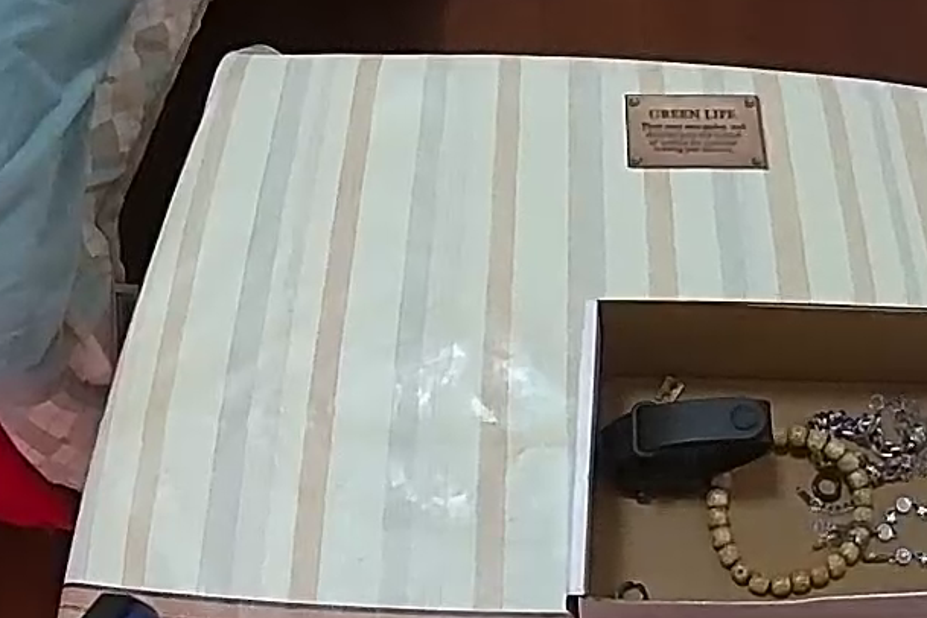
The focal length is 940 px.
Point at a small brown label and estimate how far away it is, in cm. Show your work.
Location: (672, 130)
Edge pixels: (626, 131), (763, 131)
Apparent span = 763 − 626 = 137 px
Actual span ≈ 7.5 cm
Depth = focal length × actual span / apparent span = 940 × 7.5 / 137 = 51.5 cm
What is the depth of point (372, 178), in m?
0.491
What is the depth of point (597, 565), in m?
0.394
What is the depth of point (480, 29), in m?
1.139
